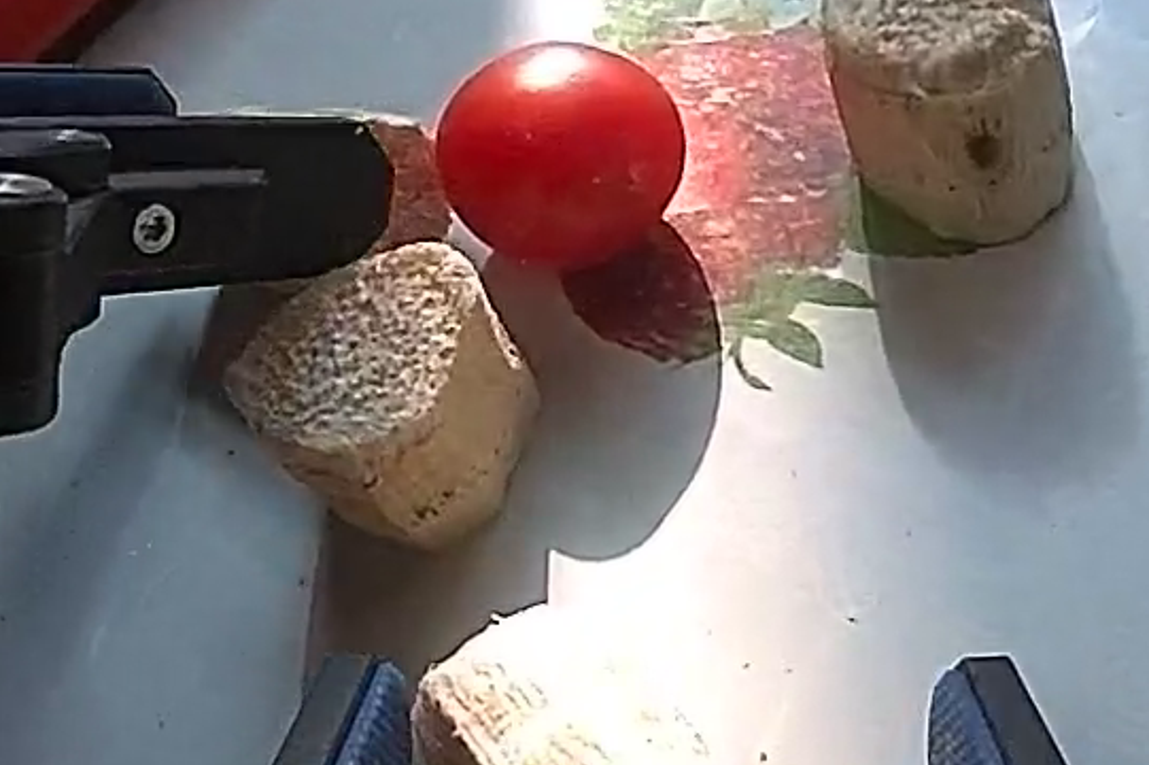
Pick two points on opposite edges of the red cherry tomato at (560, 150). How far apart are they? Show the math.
Physical span: about 3.1 cm
Edge pixels: (480, 70), (642, 232)
Apparent span = sqrt((642 - 480)^2 + (232 - 70)^2) = 229 px
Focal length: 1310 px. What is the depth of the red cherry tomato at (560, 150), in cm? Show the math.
Distance from the camera = focal length * physical span / apparent span = 1310 * 3.1 / 229 = 17.7 cm
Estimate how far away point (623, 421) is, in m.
0.166
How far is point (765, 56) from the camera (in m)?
0.200
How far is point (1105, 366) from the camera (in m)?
0.156
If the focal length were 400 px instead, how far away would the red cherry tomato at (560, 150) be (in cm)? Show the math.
Distance from the camera = focal length * physical span / apparent span = 400 * 3.1 / 229 = 5.4 cm
